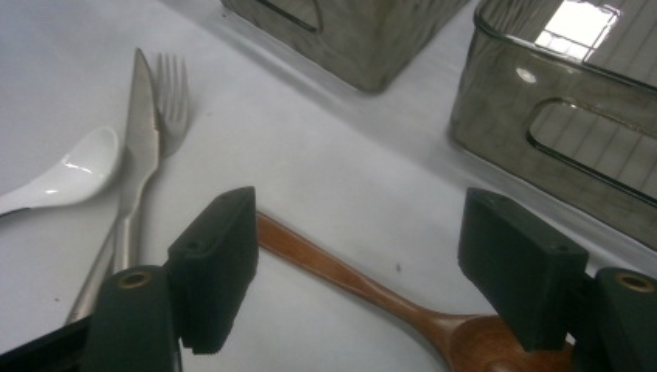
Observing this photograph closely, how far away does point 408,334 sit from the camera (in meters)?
0.152

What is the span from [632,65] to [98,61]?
34.9 cm

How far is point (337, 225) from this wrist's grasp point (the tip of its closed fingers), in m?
0.065

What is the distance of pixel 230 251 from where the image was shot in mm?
77

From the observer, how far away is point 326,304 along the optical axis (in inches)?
6.37

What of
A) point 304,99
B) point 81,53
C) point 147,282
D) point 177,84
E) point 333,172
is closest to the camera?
point 147,282

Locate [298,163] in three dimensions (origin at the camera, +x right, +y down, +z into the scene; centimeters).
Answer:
(-1.7, -1.3, 19.3)

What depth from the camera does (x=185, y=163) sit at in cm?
20.5

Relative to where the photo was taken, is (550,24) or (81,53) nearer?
(550,24)

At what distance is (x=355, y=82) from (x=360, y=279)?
0.372 ft

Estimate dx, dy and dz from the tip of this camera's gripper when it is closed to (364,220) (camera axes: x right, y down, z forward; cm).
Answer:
(1.0, 1.1, 6.2)

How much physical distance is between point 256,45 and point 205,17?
0.055 m

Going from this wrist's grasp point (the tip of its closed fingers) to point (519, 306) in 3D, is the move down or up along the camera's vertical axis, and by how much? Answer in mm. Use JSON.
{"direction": "down", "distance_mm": 20}

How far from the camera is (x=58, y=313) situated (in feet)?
0.589

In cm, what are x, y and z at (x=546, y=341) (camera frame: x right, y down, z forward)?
(4.6, 3.3, 7.1)

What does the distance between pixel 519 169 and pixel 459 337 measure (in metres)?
0.083

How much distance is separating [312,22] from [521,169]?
0.131 m

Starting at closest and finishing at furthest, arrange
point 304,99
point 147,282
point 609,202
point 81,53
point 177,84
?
point 147,282, point 609,202, point 304,99, point 177,84, point 81,53

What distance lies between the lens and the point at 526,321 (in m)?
0.073

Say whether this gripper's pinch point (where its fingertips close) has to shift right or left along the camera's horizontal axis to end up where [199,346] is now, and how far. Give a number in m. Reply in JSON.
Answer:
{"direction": "left", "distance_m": 0.036}

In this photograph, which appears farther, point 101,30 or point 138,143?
point 101,30

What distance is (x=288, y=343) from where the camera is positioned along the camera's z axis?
0.158 m

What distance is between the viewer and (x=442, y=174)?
178 mm

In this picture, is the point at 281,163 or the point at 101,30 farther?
the point at 101,30

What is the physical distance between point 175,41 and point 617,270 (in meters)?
0.277

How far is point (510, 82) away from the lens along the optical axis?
4.88 inches

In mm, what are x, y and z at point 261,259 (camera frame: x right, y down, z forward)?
(-35, 38, 175)
